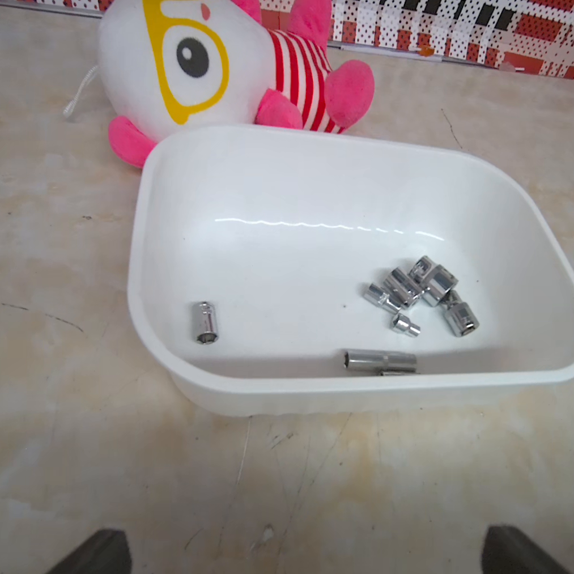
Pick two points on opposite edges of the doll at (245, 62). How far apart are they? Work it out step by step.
True span ≈ 17.8 cm
Edges: (104, 85), (326, 50)
Span in the image = sqrt((326 - 104)^2 + (85 - 50)^2) = 225 px
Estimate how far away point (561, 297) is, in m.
0.230
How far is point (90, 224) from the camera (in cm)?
25.7
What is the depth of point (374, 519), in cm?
20.1
